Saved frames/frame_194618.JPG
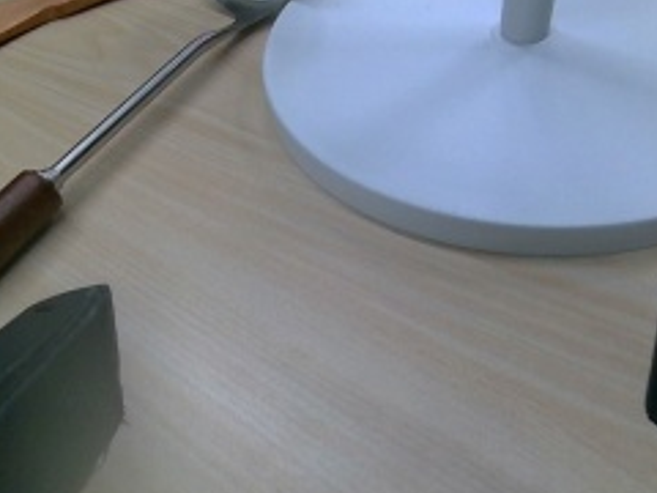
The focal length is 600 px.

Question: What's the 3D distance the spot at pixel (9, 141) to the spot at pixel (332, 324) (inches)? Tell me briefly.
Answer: roughly 6.6 in

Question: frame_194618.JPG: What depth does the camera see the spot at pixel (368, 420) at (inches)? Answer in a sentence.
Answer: The spot at pixel (368, 420) sits about 5.9 in away.

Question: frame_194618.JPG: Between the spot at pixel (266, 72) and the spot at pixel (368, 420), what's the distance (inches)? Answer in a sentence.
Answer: I'd say 5.7 in.

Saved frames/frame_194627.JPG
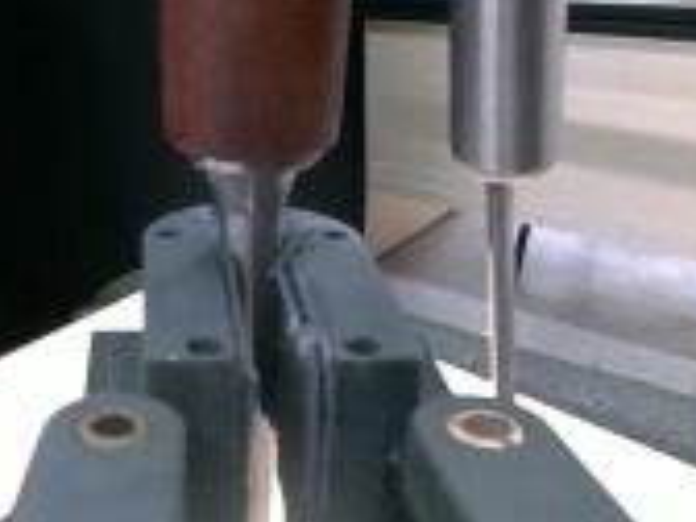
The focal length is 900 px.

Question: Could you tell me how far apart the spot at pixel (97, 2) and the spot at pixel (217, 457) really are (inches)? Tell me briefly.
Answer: Around 63.3 in.

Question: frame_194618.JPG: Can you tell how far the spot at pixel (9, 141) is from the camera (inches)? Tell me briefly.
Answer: 9.7 in or so.

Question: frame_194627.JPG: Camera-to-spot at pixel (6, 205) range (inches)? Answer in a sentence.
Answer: It's roughly 59.0 in from the lens.

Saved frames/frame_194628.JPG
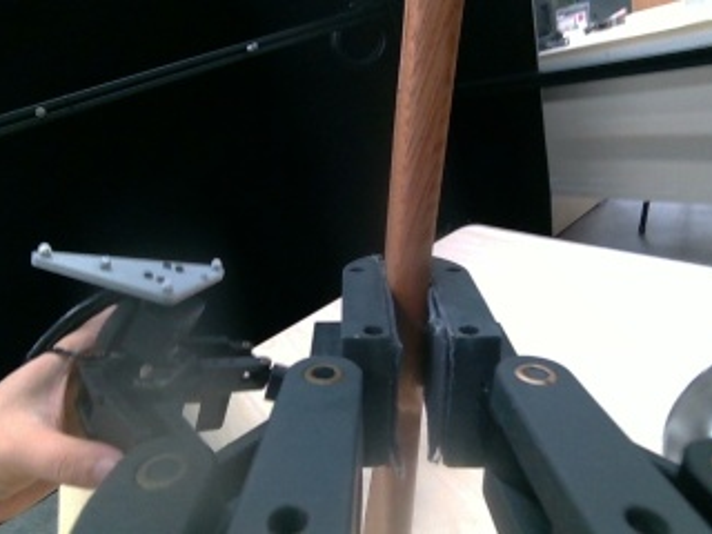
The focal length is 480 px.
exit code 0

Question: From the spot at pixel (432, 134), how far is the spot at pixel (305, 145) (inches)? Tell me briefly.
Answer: Looks like 55.6 in.

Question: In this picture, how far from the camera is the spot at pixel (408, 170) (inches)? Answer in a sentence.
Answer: The spot at pixel (408, 170) sits about 3.5 in away.

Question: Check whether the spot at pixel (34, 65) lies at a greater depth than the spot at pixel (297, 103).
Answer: No.

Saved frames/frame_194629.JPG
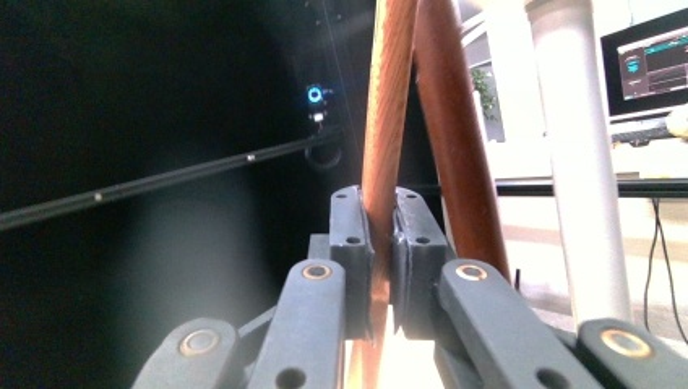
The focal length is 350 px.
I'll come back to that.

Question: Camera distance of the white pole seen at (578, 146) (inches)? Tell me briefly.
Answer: Around 4.6 in.

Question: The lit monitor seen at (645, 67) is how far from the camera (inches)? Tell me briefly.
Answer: Close to 51.5 in.

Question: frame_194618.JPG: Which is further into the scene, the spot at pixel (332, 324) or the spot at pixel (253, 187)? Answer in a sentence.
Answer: The spot at pixel (253, 187) lies farther out.

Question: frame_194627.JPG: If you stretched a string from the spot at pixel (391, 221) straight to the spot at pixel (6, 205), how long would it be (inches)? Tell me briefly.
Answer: roughly 36.3 in

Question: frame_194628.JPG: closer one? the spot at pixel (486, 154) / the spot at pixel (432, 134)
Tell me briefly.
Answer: The spot at pixel (432, 134), it seems.

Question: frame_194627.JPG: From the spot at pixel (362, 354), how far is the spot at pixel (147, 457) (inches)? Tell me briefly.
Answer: Around 1.0 in.

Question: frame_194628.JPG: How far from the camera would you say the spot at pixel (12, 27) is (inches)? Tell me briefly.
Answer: About 40.2 in.

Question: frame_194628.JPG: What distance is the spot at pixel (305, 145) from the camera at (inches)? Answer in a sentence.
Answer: The spot at pixel (305, 145) sits about 57.0 in away.

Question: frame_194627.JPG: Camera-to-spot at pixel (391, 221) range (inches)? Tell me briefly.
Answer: Maybe 83.3 in.

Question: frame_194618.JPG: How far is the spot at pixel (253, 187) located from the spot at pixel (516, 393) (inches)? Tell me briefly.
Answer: Roughly 4.4 in.

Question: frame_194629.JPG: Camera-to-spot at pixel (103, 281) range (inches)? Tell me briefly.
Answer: Around 44.6 in.

